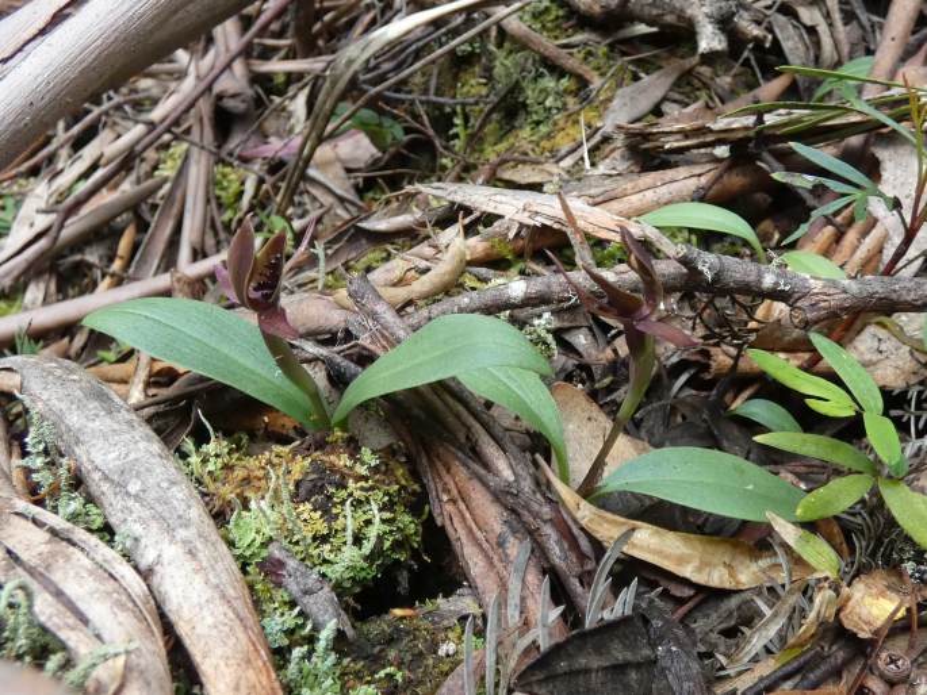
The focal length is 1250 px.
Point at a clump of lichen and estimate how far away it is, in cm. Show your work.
Location: (306, 519)
Endpoints: (179, 460), (406, 563)
Size in the image = sqrt((406 - 179)^2 + (563 - 460)^2) = 249 px
Actual size ≈ 6.4 cm
Depth = focal length * actual size / size in the image = 1250 * 6.4 / 249 = 32.1 cm
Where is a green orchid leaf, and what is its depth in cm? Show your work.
Location: (206, 349)
Endpoints: (95, 311), (325, 414)
Size in the image = sqrt((325 - 95)^2 + (414 - 311)^2) = 252 px
Actual size ≈ 6.6 cm
Depth = focal length * actual size / size in the image = 1250 * 6.6 / 252 = 32.7 cm
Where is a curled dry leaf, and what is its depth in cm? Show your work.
Location: (682, 548)
Endpoints: (550, 480), (807, 575)
Size in the image = sqrt((807 - 550)^2 + (575 - 480)^2) = 274 px
Actual size ≈ 6.8 cm
Depth = focal length * actual size / size in the image = 1250 * 6.8 / 274 = 31.0 cm
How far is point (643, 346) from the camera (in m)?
0.30
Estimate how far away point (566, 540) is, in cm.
30.8
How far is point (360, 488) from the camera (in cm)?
32.3
